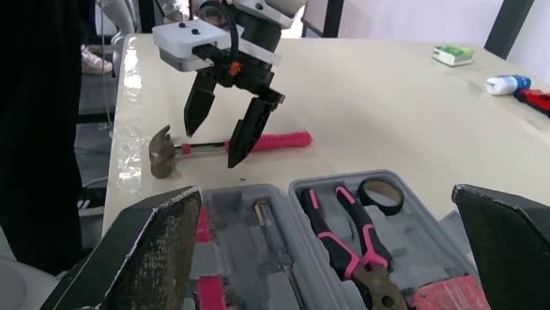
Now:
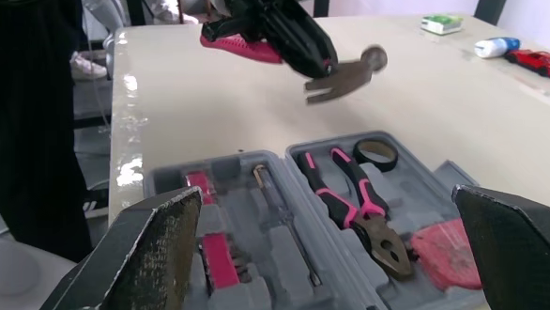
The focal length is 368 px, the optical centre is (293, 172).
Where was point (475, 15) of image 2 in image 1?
[485, 47]
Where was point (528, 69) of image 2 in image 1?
[538, 110]
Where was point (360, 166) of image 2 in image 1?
[365, 209]
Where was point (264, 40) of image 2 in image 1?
moved
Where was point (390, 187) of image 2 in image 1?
[394, 234]
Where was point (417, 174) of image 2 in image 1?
[422, 221]
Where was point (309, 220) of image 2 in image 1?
[309, 268]
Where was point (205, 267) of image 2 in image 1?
out of view
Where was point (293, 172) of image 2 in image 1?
[295, 211]
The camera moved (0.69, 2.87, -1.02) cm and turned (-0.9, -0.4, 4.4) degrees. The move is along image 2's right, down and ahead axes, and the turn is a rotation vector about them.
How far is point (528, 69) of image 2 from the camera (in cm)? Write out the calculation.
In image 1: (538, 110)
Lens distortion: small
Without the rotation = (538, 110) rotated by (0.9, 0.4, -4.4) degrees = (537, 85)
Parallax in y = 85 − 69 = 16 px
Pixels from centre = 85 − 172 = -87 px
Depth = (focal length × move down − pixels from centre × move ahead) / parallax = (368 × 2.87 − (-87) × (-1.02)) / 16 = (1056.16 − 88.74) / 16 = 967.42 / 16 = 60.5 cm
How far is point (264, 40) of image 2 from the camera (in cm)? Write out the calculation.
In image 1: it moved, so can't triangulate
Depth by eye ≈ 29.8 cm
